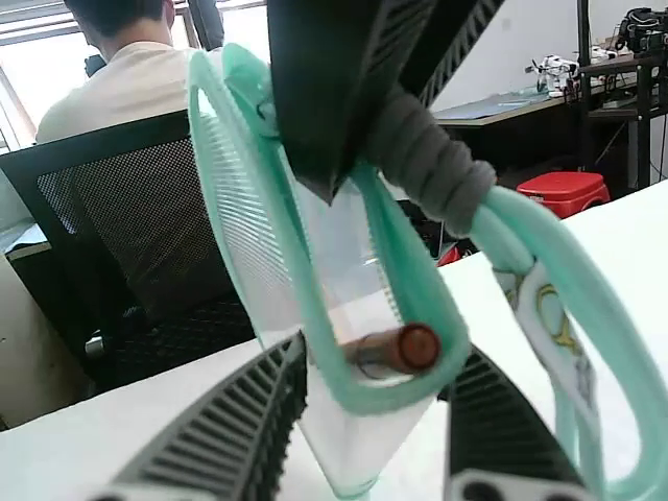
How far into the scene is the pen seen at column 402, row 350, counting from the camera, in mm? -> approximately 99 mm
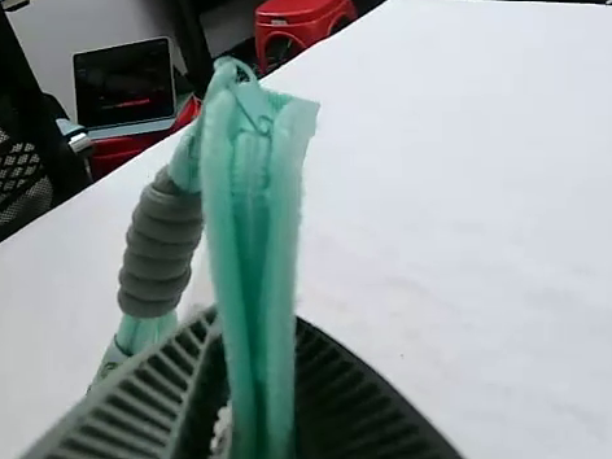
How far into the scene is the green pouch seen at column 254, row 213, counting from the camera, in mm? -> approximately 99 mm
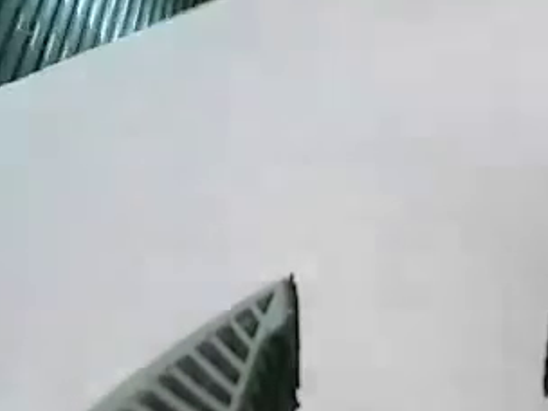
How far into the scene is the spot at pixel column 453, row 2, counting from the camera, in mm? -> approximately 399 mm
